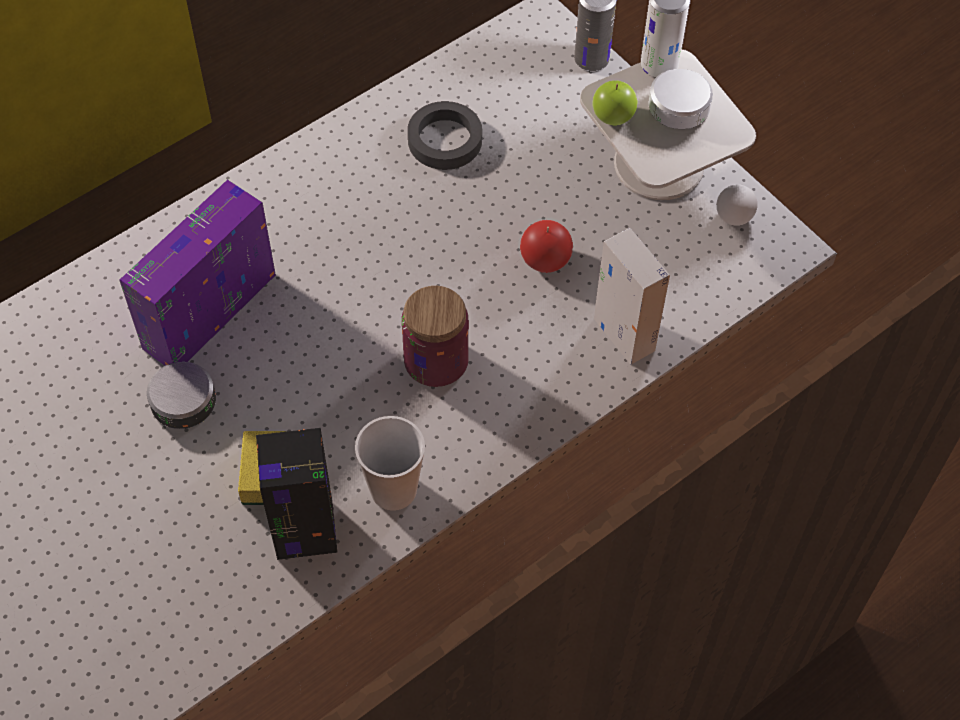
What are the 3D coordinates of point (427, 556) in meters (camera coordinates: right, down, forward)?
(-0.095, 0.357, 2.856)

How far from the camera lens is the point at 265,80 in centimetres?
344.5

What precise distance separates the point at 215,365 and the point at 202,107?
138.3cm

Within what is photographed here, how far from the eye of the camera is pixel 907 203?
10.775 ft

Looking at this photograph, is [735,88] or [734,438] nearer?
[734,438]

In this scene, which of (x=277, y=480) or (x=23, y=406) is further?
(x=23, y=406)

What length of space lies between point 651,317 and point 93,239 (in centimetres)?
159.3

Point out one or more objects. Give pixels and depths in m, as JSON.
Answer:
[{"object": "ball", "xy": [736, 205], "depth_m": 2.155}, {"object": "can", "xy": [594, 34], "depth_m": 2.273}]

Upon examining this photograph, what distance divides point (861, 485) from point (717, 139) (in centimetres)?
50.8

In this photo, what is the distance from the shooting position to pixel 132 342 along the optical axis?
2.091m

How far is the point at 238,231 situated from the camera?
1.997 m

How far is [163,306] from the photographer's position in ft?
6.380

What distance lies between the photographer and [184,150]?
131.55 inches

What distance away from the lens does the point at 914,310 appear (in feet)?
5.164

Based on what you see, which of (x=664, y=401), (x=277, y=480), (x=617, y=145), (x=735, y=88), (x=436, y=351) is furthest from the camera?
(x=735, y=88)

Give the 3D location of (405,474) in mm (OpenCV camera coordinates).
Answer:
(-88, 136, 1865)

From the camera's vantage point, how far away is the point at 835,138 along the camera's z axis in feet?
11.069

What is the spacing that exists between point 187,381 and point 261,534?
228mm
